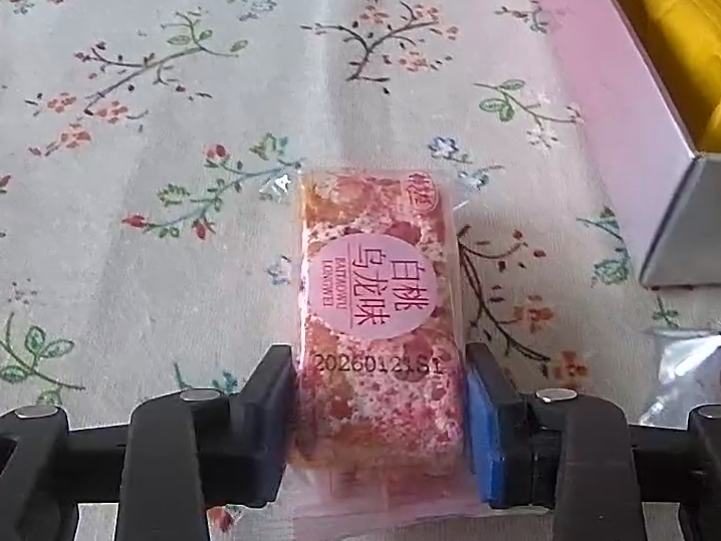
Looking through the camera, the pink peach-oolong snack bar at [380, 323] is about 138 millimetres away.
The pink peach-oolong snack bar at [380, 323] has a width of 29 millimetres.
